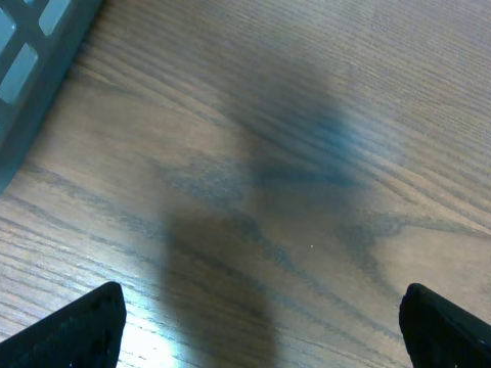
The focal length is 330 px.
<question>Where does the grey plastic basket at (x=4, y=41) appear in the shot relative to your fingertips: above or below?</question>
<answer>above</answer>
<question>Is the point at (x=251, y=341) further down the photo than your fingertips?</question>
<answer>yes</answer>
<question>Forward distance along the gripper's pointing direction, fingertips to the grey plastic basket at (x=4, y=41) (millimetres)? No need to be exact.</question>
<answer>72</answer>
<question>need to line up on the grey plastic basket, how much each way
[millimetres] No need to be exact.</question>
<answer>101 to the left, then 66 up</answer>
